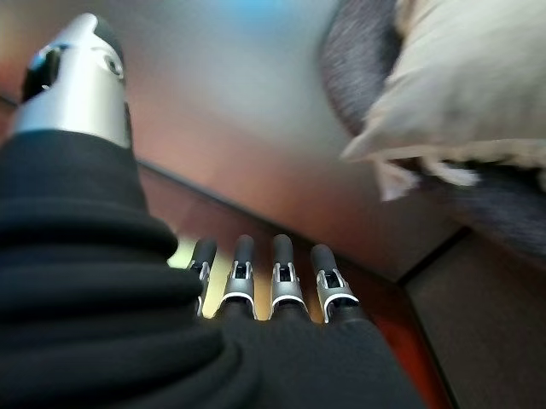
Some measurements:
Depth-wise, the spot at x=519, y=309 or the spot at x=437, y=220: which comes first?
the spot at x=519, y=309
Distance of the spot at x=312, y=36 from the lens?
69.4 cm
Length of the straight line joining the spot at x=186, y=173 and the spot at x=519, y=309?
101.7 cm
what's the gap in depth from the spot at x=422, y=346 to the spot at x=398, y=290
17.9 cm
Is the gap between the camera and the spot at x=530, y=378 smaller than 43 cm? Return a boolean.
false
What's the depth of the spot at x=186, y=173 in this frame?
92.4 cm
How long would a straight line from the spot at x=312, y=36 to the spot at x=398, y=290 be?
93.5 cm
